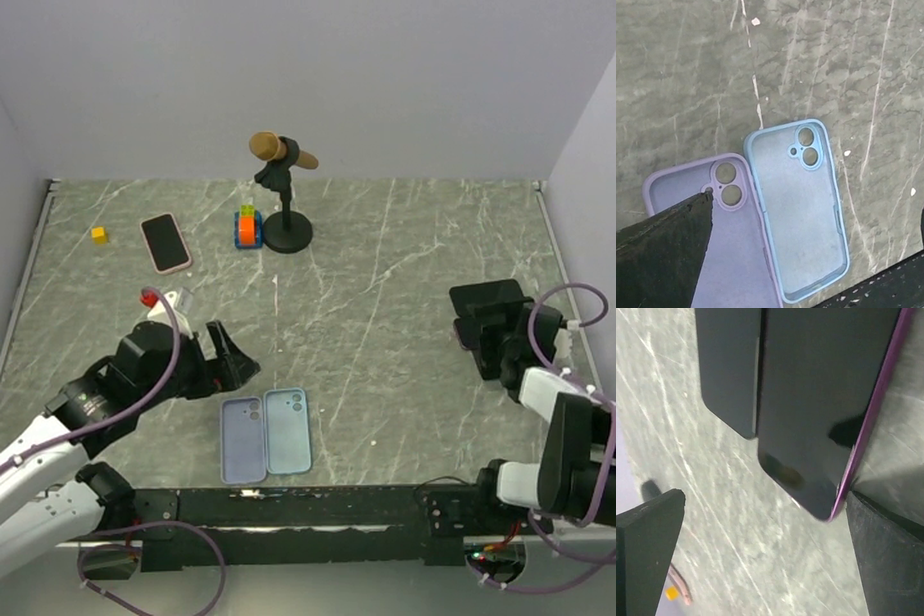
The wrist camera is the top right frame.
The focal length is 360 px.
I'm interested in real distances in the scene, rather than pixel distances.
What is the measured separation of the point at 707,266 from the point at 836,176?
0.138 metres

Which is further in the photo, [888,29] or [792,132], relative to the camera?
[888,29]

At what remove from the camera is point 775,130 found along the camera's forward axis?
299mm

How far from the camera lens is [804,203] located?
0.317m

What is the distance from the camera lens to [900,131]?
37.5 cm

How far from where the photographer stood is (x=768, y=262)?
299 millimetres

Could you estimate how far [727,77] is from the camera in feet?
0.939

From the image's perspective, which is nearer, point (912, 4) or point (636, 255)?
point (636, 255)

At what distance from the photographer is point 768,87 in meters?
0.302

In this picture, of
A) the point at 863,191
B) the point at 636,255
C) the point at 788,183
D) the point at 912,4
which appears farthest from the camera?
the point at 912,4

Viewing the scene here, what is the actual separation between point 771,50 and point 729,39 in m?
0.036

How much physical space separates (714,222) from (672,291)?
16.6 centimetres

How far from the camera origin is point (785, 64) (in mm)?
309

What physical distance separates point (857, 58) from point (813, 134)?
0.091m

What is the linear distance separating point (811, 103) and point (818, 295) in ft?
0.583

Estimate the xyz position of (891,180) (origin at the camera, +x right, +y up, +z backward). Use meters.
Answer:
(0.129, -0.028, -0.371)

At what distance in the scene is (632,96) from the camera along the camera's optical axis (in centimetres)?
25.8

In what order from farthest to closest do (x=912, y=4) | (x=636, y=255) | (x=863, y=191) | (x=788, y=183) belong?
(x=912, y=4) → (x=863, y=191) → (x=788, y=183) → (x=636, y=255)

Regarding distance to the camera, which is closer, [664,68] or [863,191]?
[664,68]

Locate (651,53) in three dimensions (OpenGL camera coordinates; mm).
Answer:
(-78, 68, -262)

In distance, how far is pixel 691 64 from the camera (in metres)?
0.274

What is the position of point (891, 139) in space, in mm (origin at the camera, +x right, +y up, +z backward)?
(129, 15, -368)

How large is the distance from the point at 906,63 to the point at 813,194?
18.0cm
